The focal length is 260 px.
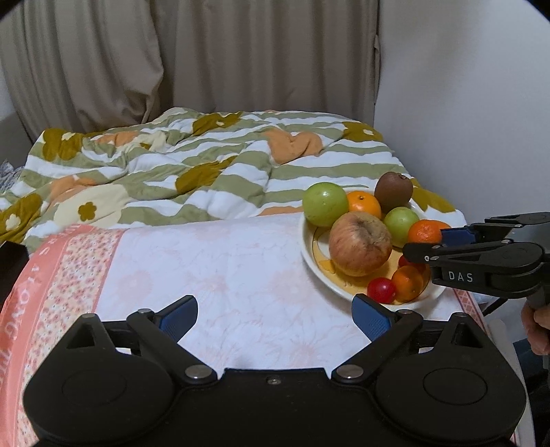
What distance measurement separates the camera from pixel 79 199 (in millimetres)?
635

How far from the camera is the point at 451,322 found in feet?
0.269

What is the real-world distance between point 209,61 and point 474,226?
136.1cm

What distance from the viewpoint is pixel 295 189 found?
0.733 metres

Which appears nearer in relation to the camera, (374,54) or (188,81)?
(374,54)

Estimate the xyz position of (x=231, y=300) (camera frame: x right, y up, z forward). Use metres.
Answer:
(-0.047, -0.065, 0.271)

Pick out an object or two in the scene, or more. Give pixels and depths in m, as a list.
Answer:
- wall [464, 120]: 0.605 m

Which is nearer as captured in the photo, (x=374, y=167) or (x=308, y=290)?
(x=308, y=290)

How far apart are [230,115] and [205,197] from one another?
2.396 ft

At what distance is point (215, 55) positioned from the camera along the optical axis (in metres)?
1.038

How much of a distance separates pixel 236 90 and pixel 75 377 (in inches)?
56.56

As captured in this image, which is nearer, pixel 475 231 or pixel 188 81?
pixel 475 231

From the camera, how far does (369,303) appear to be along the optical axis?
0.125m

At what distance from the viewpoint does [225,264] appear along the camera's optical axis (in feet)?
0.999

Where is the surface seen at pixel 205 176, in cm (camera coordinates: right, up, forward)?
(-20.2, 18.8, 72.2)

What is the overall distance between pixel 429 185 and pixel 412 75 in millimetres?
479

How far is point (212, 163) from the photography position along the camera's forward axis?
80.5 centimetres

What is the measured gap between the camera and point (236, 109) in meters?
1.288
